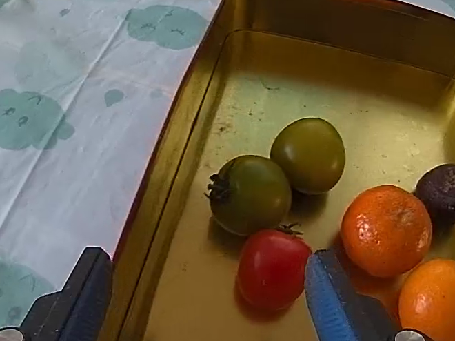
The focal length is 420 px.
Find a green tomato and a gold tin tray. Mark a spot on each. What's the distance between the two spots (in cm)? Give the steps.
Green tomato: at (248, 191), depth: about 18.0 cm
Gold tin tray: at (413, 85), depth: about 26.0 cm
Offset in the image plane: about 13.6 cm
Depth offset = 26.0 - 18.0 = 8.0 cm
Straight-line distance = sqrt(offset in the image plane^2 + depth offset^2) = sqrt(13.6^2 + 8.0^2) = 15.8 cm
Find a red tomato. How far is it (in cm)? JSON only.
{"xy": [271, 262], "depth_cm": 16.4}
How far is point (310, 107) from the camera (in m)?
0.247
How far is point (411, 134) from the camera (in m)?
0.237
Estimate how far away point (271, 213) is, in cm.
18.1
